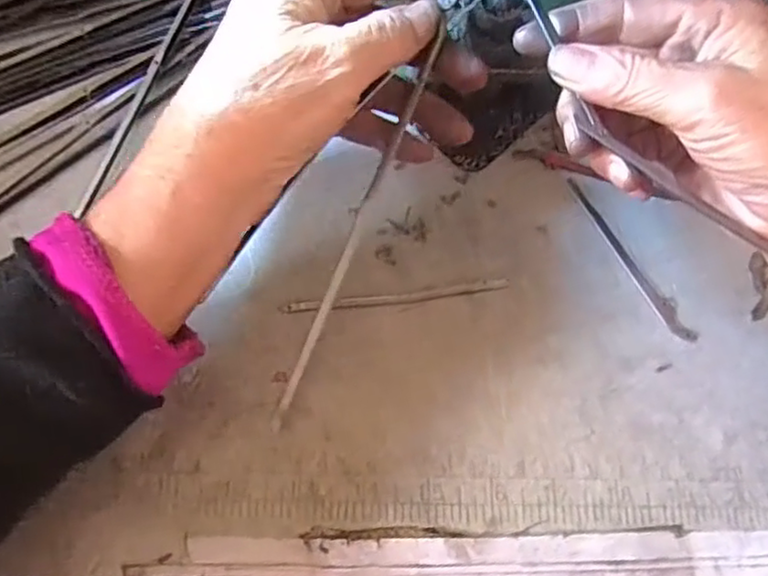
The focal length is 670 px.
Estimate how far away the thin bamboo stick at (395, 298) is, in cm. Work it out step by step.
Endpoints: (282, 311), (507, 285)
Real size ≈ 9.8 cm
Apparent size = √((507 − 282)² + (311 − 285)²) = 226 px
Distance from the camera = focal length × real size ÷ apparent size = 670 × 9.8 ÷ 226 = 29.1 cm
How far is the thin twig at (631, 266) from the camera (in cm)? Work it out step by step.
Endpoints: (568, 184), (693, 342)
Real size ≈ 9.1 cm
Apparent size = √((693 − 568)² + (342 − 184)²) = 201 px
Distance from the camera = focal length × real size ÷ apparent size = 670 × 9.1 ÷ 201 = 30.3 cm
